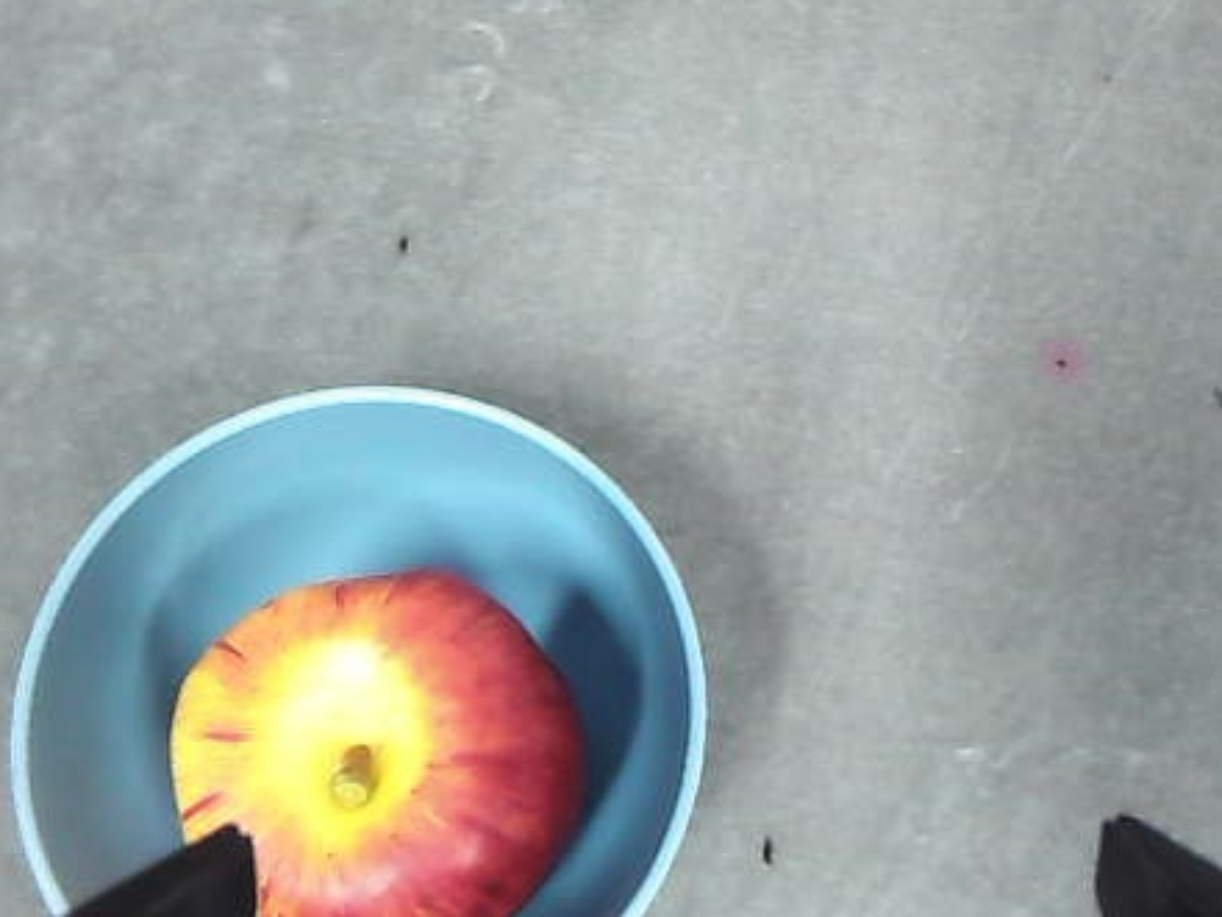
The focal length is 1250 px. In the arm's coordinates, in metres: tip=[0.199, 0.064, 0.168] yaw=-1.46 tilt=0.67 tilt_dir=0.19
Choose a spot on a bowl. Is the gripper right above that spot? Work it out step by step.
Bowl: at (131, 568)
Spot straight below the gripper: (719, 908)
Error right in the picture ≈ -0.110 m
Error up in the picture ≈ 0.061 m
Picture right, in the arm's axes = (cos(yaw), sin(yaw)) = (cos(-1.46), sin(-1.46)) = (0.111, -0.994)
Picture up, in the arm's axes = (-sin(yaw), cos(yaw)) = (0.994, 0.111)
Move = error right * picture right + error up * picture up = -0.110 * (0.111, -0.994) + 0.061 * (0.994, 0.111) = (0.048, 0.116) m
Target = tip + move = (0.199, 0.064) + (0.048, 0.116) = (0.247, 0.180) m
Distance to move = sqrt(0.048^2 + 0.116^2) = 0.126 m
Lined up (within 0.02 m)? 0.126 >= 0.02, so no
